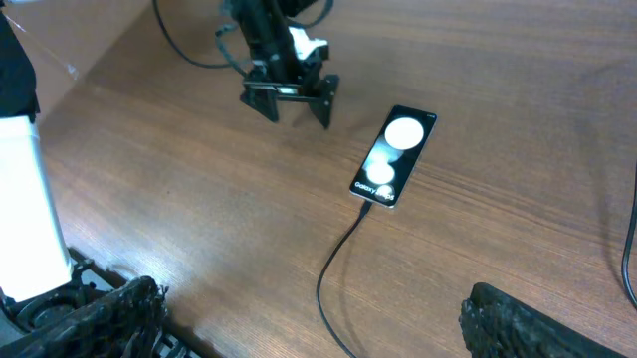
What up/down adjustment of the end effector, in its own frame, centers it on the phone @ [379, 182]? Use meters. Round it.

down by 0.13

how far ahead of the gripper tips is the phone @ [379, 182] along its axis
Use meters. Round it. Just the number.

0.35

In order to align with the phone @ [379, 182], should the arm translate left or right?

right

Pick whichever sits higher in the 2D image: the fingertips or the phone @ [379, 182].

the phone @ [379, 182]

